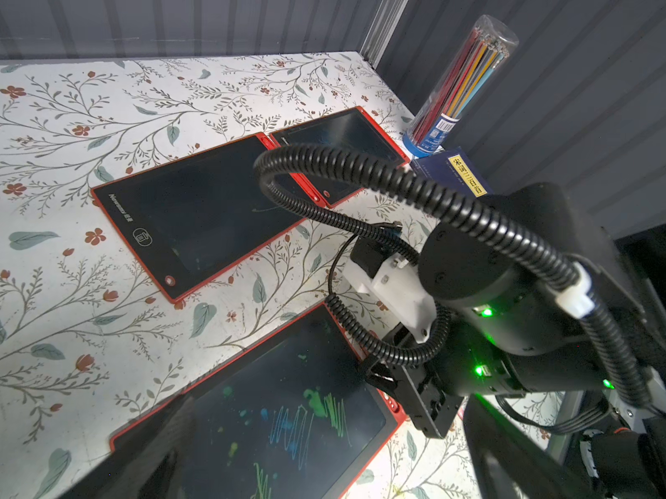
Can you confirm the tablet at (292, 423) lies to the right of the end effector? No
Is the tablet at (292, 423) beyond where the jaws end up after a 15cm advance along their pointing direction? No
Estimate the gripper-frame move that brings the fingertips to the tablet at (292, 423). Left: 3.1cm, down: 15.7cm, forward: 9.6cm
